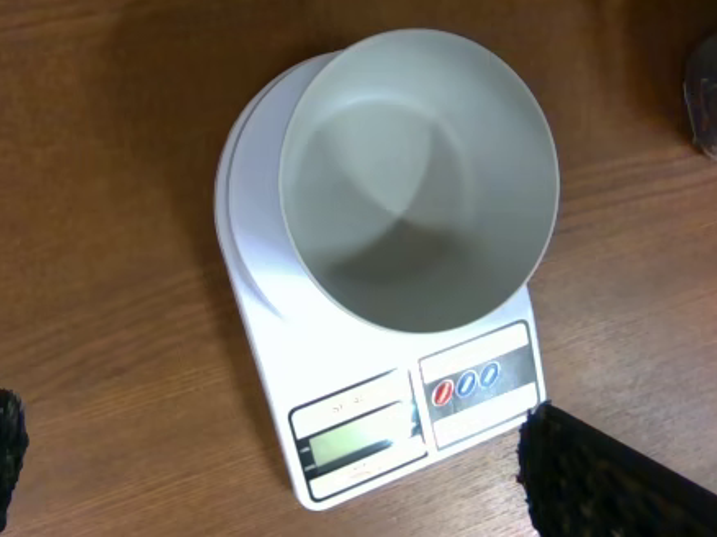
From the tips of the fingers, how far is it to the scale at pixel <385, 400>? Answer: 195 millimetres
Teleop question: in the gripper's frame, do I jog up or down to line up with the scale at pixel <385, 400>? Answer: down
